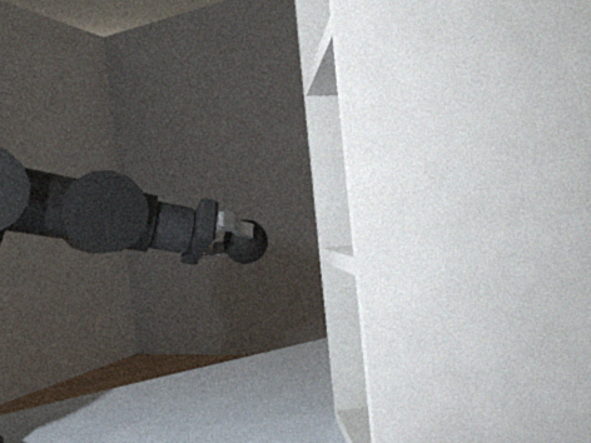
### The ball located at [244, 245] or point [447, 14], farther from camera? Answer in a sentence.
That would be the ball located at [244, 245].

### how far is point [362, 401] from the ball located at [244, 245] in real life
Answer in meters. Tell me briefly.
Roughly 0.268 m in a straight line.

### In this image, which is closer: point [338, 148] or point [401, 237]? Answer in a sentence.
Point [401, 237] is closer to the camera.

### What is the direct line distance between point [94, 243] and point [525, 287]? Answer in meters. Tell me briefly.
Around 0.507 m, point to point.

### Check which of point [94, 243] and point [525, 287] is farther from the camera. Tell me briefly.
Looks like point [94, 243].

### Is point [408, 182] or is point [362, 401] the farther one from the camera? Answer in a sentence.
The farther one is point [362, 401].

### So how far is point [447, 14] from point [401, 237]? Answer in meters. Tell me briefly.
~0.190 m

